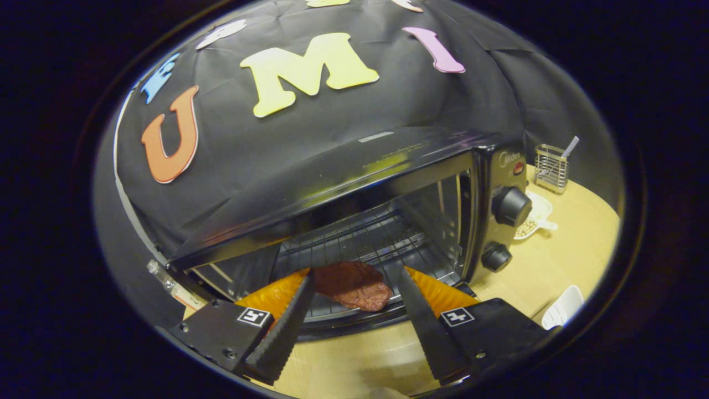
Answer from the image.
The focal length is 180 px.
Estimate the distance that separates the rack at pixel (354, 235) and the open toaster oven at pixel (388, 183). Report lengths in centimeters. Return JSON.
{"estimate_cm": 20.5}

Compute the depth of the rack at pixel (354, 235) in camera coordinates. Report lengths in centimeters. Return JSON.
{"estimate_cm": 28.3}

Find the distance between the brown food at pixel (353, 285) and the camera. Report lengths in centimeters. Return JSON.
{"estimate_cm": 16.0}

what is distance of the spot at (433, 158) to the camera
Report lengths in centimeters. Return JSON.
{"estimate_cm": 9.6}

Quick one: how much further out is the spot at (358, 219) than the open toaster oven at pixel (388, 183), in centimeters? Return JSON.
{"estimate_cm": 22.6}

